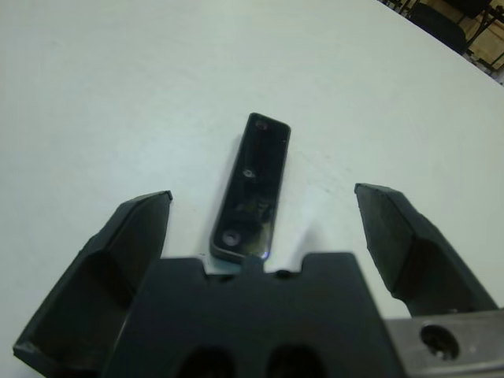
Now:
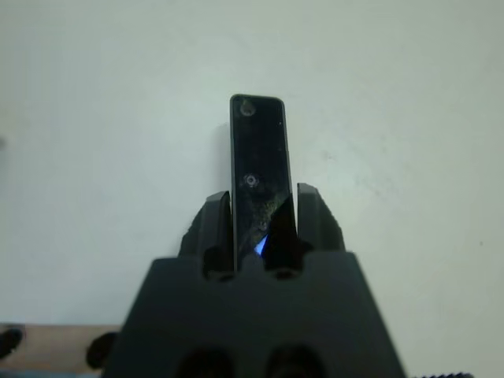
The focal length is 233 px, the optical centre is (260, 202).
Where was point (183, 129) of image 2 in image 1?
[137, 139]
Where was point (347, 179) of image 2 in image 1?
[301, 181]
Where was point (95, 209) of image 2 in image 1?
[34, 219]
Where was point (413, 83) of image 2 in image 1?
[343, 106]
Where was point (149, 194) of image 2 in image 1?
[98, 200]
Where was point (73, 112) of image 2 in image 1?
[16, 123]
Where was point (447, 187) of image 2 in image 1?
[385, 184]
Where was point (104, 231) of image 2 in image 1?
[43, 242]
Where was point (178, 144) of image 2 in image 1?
[132, 152]
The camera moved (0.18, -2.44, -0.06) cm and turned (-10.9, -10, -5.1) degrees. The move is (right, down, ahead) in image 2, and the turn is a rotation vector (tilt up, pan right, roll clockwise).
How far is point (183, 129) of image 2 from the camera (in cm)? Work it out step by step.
Same point in image 1: (137, 139)
Lens distortion: small
With the camera's turn undone = (137, 139) rotated by (10.9, 10, 5.1) degrees = (186, 86)
Disparity in y = 86 - 129 = -43 px
Pixels from centre = 86 - 202 = -116 px
Depth = (focal length * move down - pixels from centre * move ahead) / disparity = (233 * (-2.44) - (-116) * (-0.06)) / (-43) = (-568.52 - 6.96) / (-43) = -575.48 / (-43) = 13.4 cm
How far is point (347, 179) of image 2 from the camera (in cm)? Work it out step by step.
Same point in image 1: (301, 181)
Lens distortion: small
With the camera's turn undone = (301, 181) rotated by (10.9, 10, 5.1) degrees = (351, 139)
Disparity in y = 139 - 179 = -40 px
Pixels from centre = 139 - 202 = -63 px
Depth = (focal length * move down - pixels from centre * move ahead) / disparity = (233 * (-2.44) - (-63) * (-0.06)) / (-40) = (-568.52 - 3.78) / (-40) = -572.3 / (-40) = 14.3 cm
